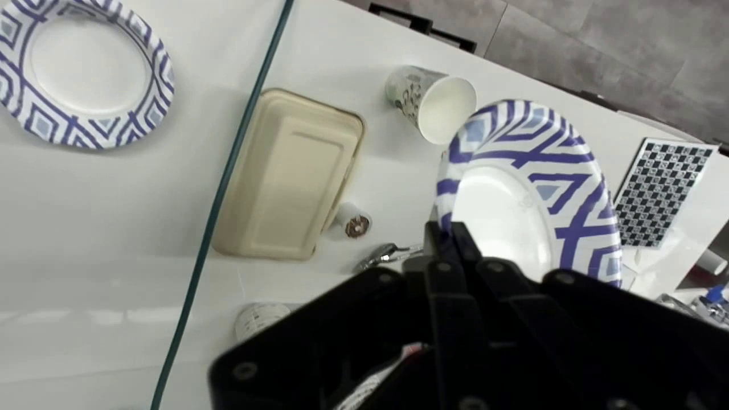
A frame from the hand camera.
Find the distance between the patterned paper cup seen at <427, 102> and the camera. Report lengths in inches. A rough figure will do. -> 20
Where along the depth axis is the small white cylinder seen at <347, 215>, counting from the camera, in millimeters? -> 632
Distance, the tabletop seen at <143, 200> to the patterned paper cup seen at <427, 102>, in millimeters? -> 373
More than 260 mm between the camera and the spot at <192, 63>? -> yep
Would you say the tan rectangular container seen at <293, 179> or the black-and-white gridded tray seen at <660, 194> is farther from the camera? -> black-and-white gridded tray
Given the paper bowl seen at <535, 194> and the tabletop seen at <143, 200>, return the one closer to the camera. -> paper bowl
